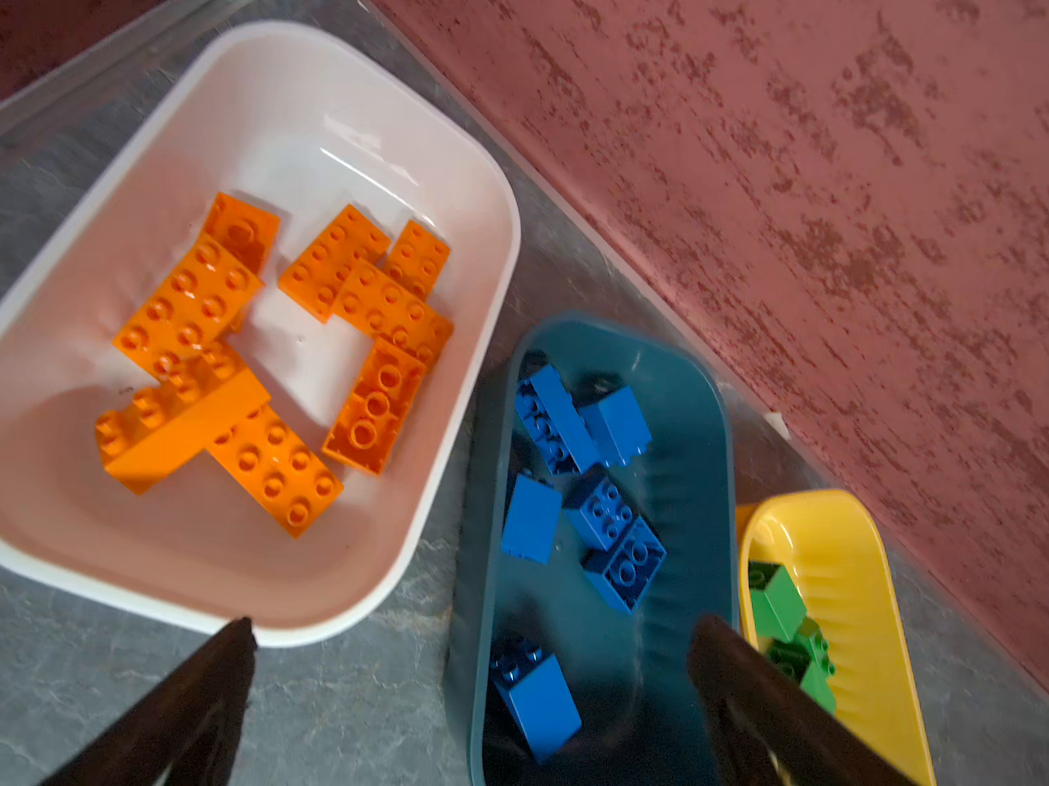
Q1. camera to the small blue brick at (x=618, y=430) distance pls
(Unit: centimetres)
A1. about 28.8 cm

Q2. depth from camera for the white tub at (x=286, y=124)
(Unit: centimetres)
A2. about 25.1 cm

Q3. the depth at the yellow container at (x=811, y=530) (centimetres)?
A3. about 36.1 cm

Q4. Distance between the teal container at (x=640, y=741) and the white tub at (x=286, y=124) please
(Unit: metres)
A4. about 0.403 m

